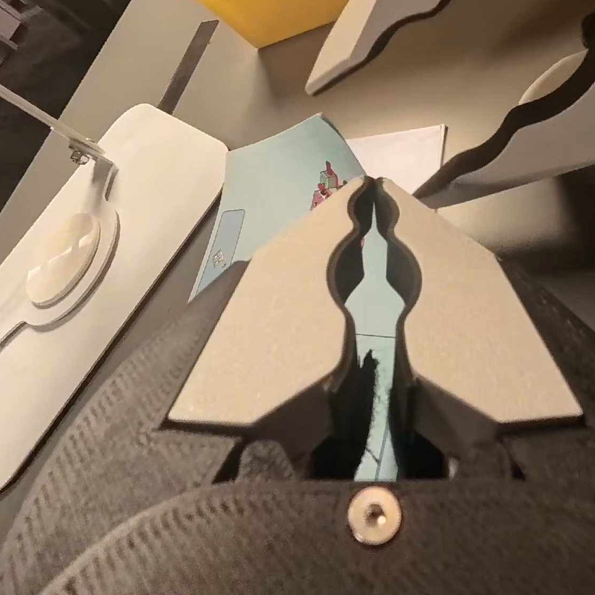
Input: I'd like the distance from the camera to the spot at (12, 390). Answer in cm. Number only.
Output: 29
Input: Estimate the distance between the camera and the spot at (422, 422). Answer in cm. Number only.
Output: 8
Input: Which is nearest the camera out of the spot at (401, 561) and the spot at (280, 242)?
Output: spot at (401, 561)
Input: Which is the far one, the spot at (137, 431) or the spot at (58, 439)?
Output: spot at (58, 439)
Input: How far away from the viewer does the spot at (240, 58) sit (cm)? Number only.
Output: 29
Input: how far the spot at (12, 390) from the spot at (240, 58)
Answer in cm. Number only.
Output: 24
